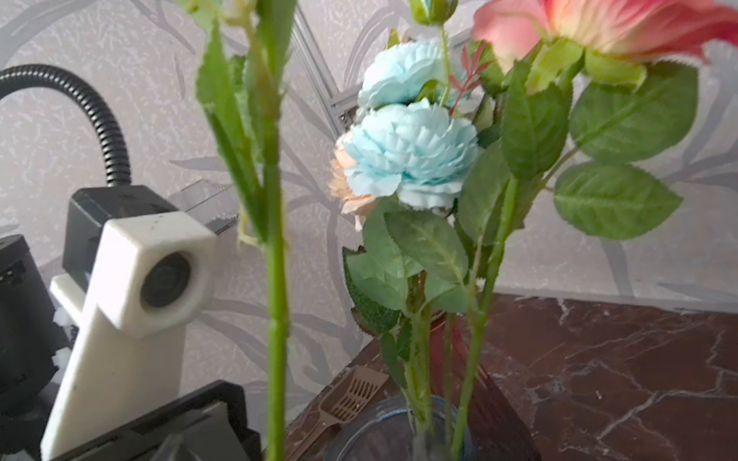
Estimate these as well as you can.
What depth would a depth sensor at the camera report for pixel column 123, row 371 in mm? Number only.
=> 149
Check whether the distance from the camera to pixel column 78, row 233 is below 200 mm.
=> yep
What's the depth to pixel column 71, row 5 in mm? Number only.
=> 626
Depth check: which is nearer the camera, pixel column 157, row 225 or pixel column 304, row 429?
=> pixel column 157, row 225
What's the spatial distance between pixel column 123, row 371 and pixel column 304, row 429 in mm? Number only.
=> 638
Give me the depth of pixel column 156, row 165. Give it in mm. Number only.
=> 706
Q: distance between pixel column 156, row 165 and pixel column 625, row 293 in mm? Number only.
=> 729
